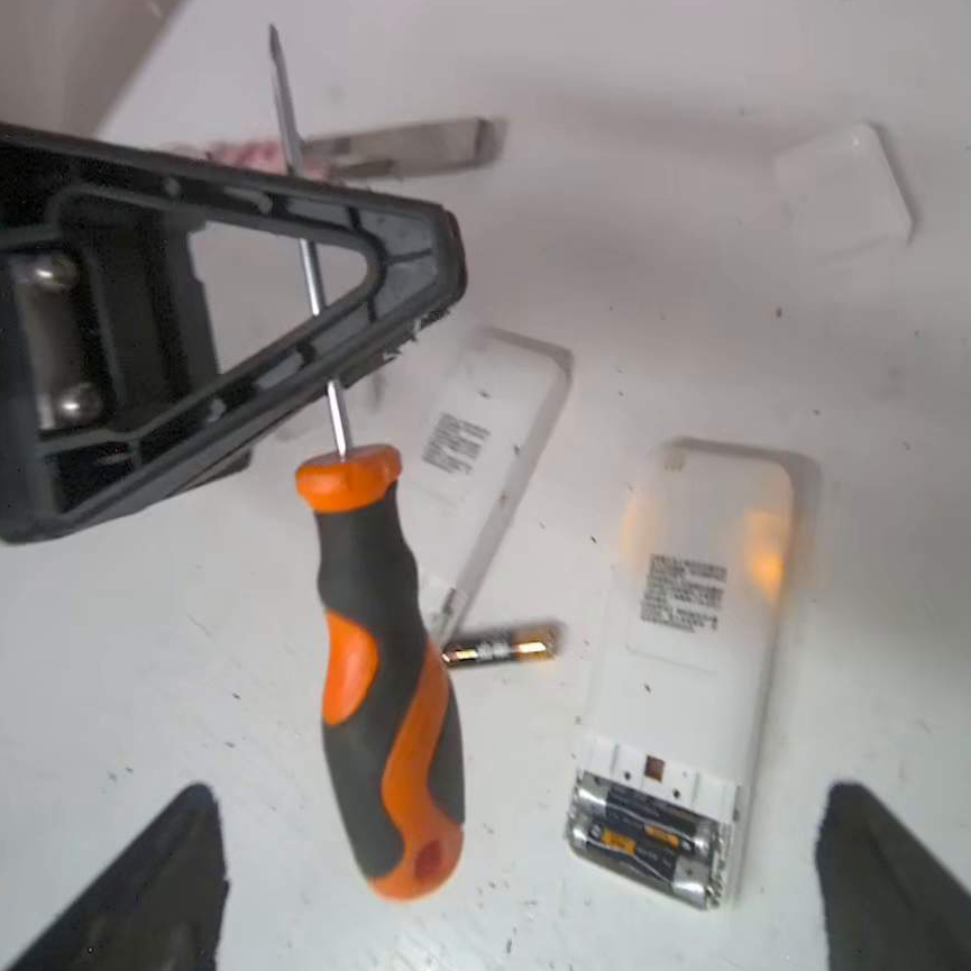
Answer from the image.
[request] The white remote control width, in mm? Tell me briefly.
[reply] roughly 52 millimetres
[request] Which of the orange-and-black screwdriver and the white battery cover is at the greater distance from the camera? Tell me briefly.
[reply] Probably the white battery cover.
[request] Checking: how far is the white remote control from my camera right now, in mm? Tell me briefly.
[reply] Its depth is about 237 millimetres.
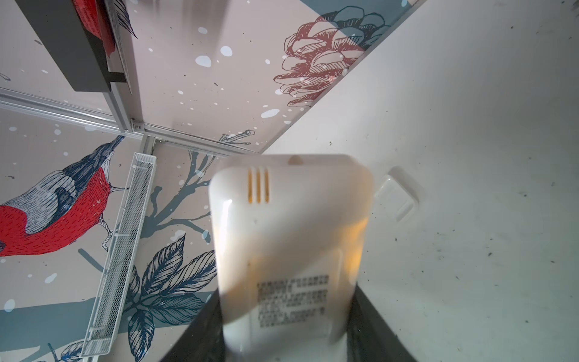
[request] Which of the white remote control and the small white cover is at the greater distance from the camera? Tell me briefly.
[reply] Probably the small white cover.
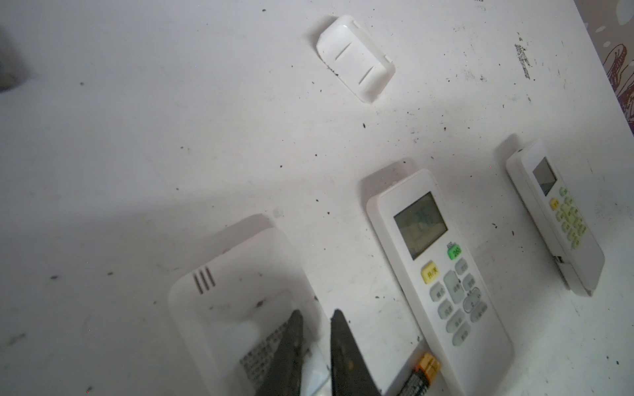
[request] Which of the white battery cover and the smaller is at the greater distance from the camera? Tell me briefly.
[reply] Probably the smaller.
